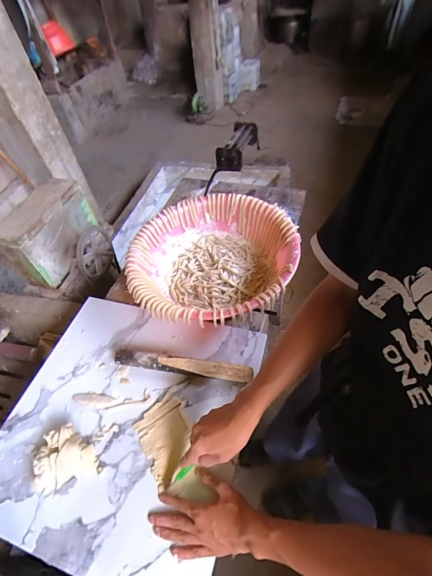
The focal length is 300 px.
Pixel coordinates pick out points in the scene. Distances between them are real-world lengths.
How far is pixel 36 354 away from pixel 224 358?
2.803ft

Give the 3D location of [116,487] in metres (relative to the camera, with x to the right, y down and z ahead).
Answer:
(-0.181, 0.362, 0.542)

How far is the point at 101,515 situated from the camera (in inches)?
20.52

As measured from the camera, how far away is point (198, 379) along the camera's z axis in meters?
0.643

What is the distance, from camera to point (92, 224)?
125.5 cm

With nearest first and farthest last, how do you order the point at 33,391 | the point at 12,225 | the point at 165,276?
the point at 33,391, the point at 165,276, the point at 12,225

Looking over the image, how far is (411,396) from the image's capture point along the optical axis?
332mm

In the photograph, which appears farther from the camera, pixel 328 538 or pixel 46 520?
pixel 46 520

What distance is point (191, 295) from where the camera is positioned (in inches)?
31.11

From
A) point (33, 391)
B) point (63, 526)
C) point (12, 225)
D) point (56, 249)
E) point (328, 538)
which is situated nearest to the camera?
point (328, 538)

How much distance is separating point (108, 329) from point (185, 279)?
0.237 m

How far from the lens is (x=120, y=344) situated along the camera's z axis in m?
0.724

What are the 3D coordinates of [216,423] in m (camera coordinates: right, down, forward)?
(0.000, 0.210, 0.463)

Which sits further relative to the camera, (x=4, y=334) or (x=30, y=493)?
(x=4, y=334)

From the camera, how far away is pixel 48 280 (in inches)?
41.87

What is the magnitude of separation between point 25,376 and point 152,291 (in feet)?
2.666

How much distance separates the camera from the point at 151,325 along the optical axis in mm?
747

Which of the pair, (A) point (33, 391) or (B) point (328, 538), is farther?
(A) point (33, 391)

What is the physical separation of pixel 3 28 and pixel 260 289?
1625 mm

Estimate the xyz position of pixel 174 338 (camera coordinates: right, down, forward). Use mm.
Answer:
(-99, 121, 717)

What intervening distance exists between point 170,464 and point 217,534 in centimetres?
13.7

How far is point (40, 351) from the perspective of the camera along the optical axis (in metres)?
1.154

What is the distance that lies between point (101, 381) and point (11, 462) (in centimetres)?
21.6
